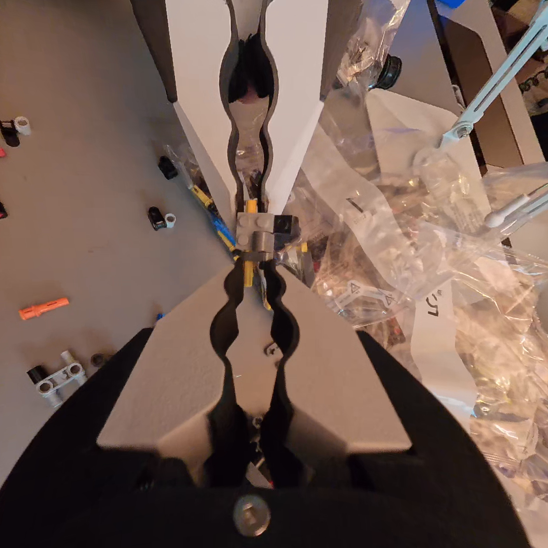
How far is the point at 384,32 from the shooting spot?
34.7 cm

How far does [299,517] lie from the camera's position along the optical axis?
0.047 m

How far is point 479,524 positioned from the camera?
2.02 inches

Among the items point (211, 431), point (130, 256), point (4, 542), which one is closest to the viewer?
point (4, 542)

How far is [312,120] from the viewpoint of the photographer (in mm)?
141

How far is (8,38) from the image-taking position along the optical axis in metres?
0.217

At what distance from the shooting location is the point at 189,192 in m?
0.242

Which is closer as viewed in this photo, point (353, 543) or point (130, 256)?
point (353, 543)

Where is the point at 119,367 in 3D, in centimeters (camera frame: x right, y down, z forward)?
(-4.0, 2.4, 7.6)

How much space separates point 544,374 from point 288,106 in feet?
1.117

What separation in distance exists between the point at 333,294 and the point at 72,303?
0.587 feet

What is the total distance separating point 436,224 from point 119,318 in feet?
0.965

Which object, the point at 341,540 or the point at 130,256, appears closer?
the point at 341,540

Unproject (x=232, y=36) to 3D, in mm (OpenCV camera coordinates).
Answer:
(-17, -93, 131)

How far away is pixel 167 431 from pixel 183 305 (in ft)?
0.152

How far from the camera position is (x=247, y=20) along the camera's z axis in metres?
0.152

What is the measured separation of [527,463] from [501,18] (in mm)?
2499

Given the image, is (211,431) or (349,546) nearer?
(349,546)

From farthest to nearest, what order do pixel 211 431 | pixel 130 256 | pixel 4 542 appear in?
pixel 130 256 > pixel 211 431 > pixel 4 542

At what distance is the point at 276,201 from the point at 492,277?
0.835 ft

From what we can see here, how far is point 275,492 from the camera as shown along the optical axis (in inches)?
1.96

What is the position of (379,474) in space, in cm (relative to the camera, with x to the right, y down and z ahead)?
(1.9, 3.8, 5.7)

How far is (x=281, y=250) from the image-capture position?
0.236 m
